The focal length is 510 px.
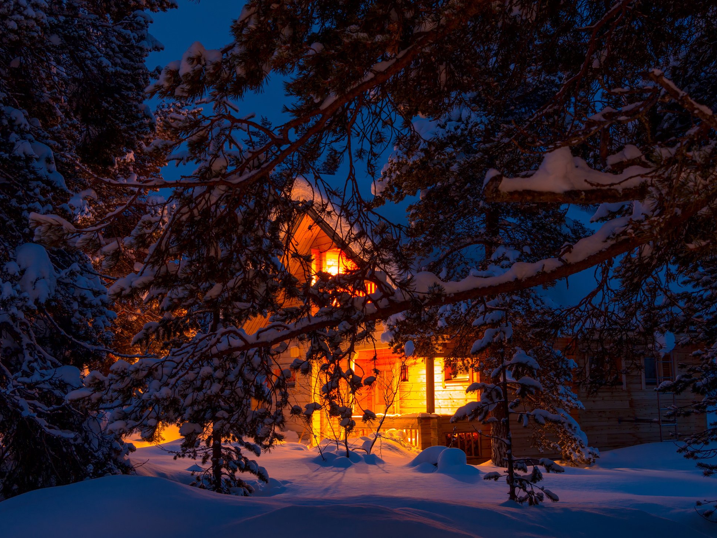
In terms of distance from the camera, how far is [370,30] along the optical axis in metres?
4.21

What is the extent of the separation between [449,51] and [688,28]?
302cm

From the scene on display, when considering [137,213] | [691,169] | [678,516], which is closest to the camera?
[691,169]

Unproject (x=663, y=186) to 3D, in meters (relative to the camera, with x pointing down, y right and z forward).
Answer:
(-0.54, 2.01, 3.31)

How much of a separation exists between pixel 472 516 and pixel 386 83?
514 centimetres

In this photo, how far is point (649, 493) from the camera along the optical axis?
10.4 m

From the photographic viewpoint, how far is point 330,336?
5128 millimetres

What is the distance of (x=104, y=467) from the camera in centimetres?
784

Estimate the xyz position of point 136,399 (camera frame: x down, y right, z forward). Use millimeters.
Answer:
(1568, -2666, 6180)

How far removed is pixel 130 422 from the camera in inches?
231

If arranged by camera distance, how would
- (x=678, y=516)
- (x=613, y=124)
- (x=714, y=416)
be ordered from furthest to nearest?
(x=714, y=416) → (x=678, y=516) → (x=613, y=124)

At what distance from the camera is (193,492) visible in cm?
554

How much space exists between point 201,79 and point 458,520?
5.33 meters

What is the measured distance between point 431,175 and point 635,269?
3.39 metres

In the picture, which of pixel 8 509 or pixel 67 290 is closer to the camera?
pixel 8 509

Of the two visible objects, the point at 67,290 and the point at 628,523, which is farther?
the point at 67,290

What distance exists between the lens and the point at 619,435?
1818cm

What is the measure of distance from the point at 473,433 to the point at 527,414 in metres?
8.46

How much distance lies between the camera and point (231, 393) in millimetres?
5621

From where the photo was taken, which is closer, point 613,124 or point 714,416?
point 613,124

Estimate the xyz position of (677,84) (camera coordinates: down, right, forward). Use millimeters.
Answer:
(-2504, 4344, 6831)

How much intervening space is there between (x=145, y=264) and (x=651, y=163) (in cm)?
425

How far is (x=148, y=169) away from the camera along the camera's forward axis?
1120 centimetres
